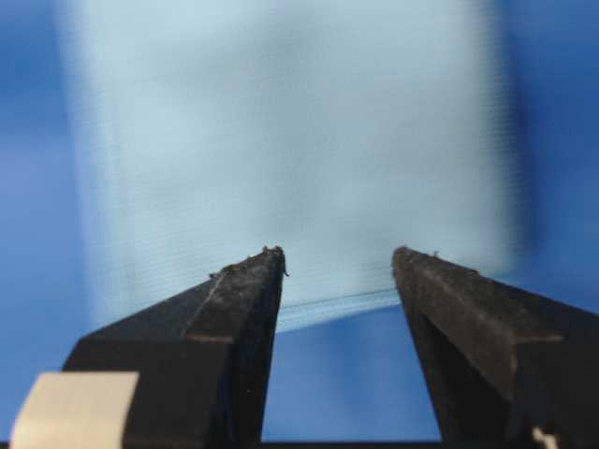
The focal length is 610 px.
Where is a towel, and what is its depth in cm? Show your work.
Position in the image: (300, 140)
Opposite edges: (80, 165), (503, 165)
Apparent size = 503 - 80 = 423 px
Physical size: about 14.4 cm
Depth = focal length * physical size / apparent size = 610 * 14.4 / 423 = 20.8 cm
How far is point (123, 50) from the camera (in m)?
0.21
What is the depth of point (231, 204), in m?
0.20
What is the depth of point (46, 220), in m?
0.23
